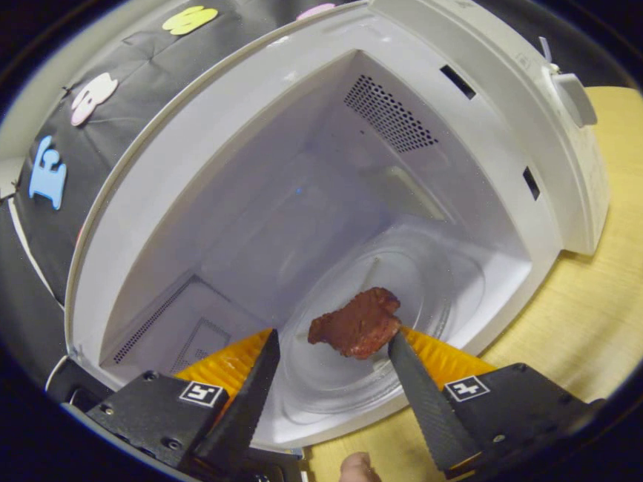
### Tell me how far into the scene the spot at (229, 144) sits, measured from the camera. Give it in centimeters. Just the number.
7.7

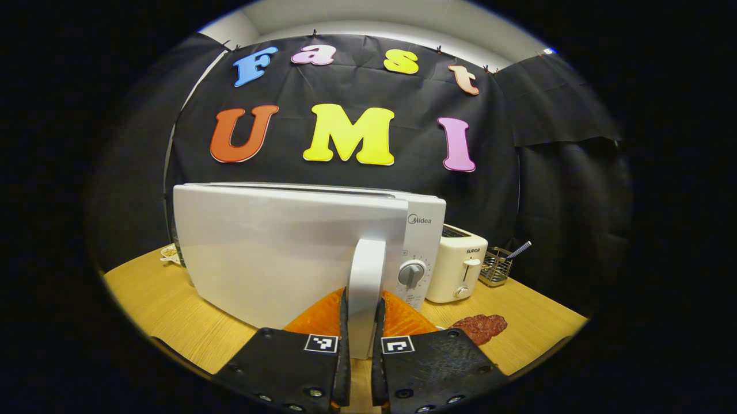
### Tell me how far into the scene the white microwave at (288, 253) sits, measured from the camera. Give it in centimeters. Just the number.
13.8

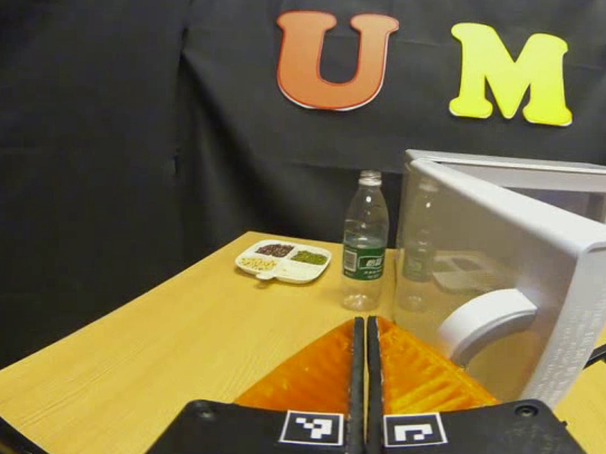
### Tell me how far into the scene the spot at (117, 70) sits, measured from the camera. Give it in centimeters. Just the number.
63.0

